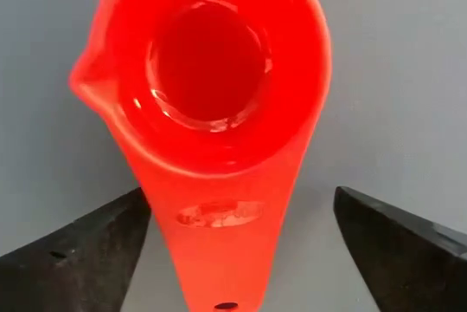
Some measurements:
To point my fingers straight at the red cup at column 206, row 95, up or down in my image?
Up
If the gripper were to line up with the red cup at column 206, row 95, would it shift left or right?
Left
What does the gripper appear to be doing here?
reaching to grasp a red scoop-like object
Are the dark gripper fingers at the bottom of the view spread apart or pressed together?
spread apart
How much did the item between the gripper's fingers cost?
The photo can't tell us what it cost.
